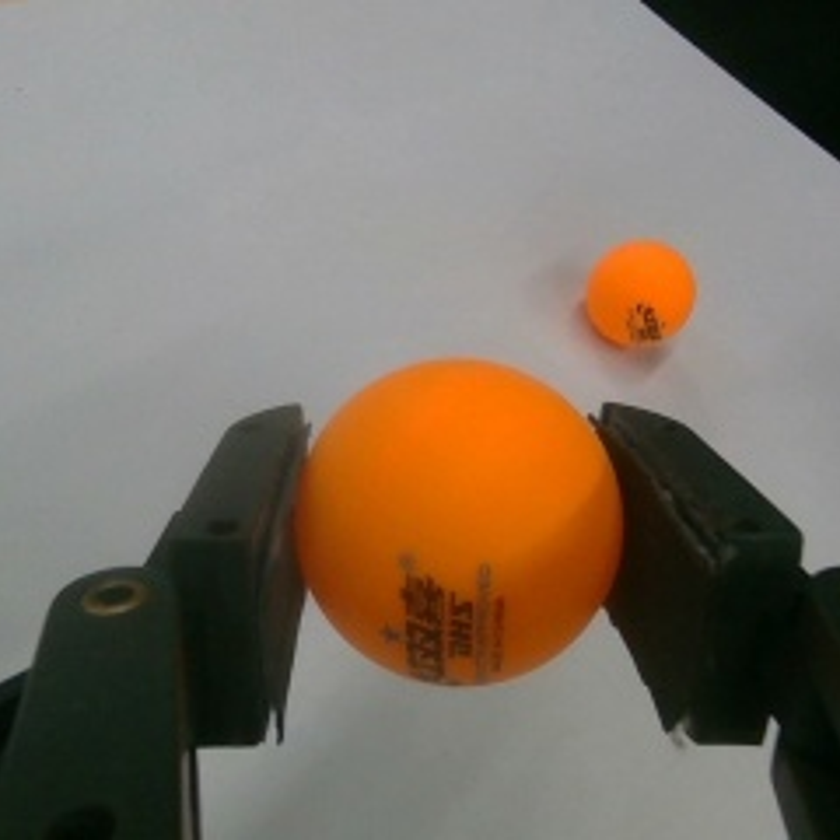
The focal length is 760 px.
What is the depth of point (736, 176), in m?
0.41
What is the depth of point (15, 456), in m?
0.20
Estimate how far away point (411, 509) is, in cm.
7.0
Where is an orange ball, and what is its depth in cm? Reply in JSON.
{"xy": [456, 502], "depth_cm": 6.9}
